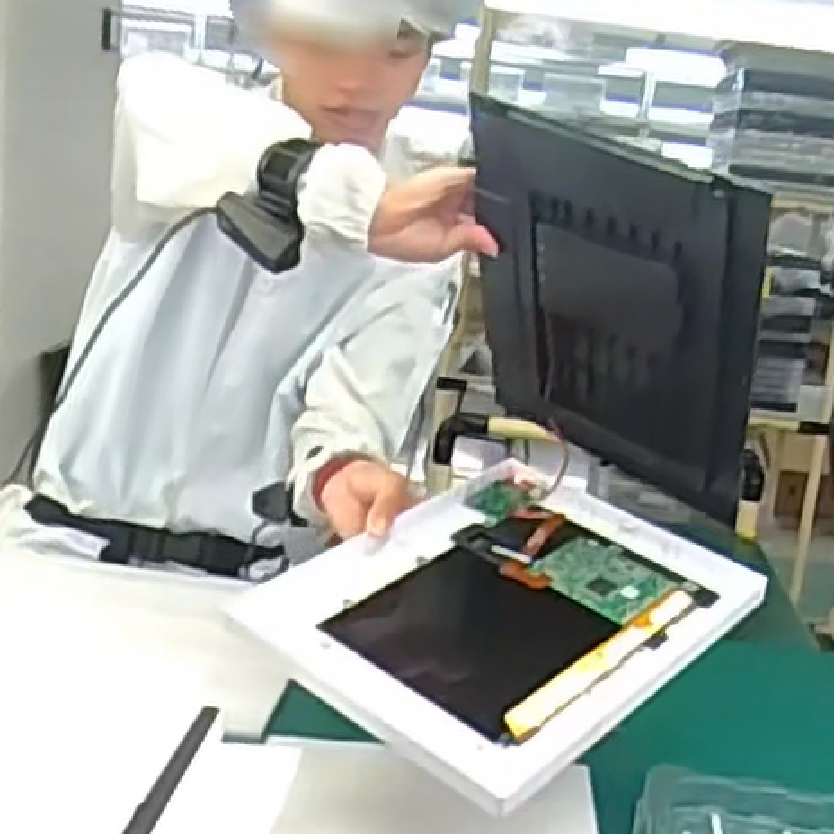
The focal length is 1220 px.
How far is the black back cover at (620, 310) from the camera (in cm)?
91.7
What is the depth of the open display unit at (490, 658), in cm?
88.6
